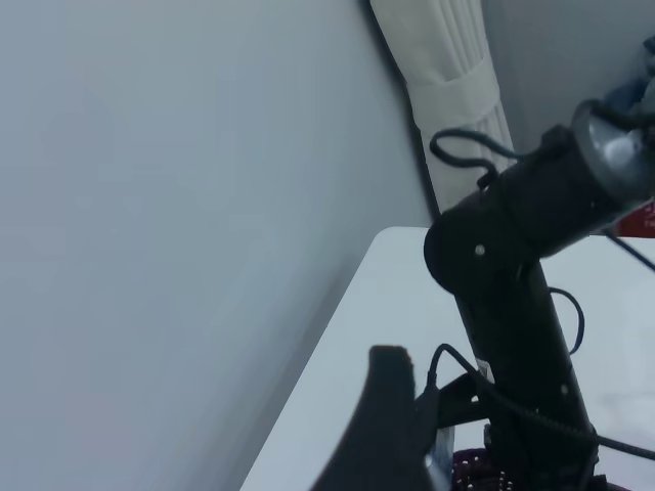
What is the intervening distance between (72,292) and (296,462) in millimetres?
348

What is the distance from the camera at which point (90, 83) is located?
62.9 cm

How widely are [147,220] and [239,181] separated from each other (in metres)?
0.18

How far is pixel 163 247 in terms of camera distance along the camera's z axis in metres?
0.72

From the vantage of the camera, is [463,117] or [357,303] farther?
[463,117]

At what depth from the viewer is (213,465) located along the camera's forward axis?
82.5cm

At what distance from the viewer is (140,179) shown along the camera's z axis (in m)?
0.69

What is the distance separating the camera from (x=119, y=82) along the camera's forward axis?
660mm

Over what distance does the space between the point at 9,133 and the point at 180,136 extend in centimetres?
21.6

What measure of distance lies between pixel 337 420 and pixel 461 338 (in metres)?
0.19

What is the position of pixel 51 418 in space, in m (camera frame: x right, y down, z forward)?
(-0.273, 0.160, 0.611)

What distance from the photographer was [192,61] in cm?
75.7

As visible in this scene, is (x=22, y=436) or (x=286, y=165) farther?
(x=286, y=165)

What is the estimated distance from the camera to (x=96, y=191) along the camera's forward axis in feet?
2.10

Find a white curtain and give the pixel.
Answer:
[450,91]

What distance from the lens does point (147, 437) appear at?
72.3 cm

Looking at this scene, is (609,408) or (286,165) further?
(286,165)

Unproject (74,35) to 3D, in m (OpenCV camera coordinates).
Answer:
(-0.250, -0.211, 0.610)
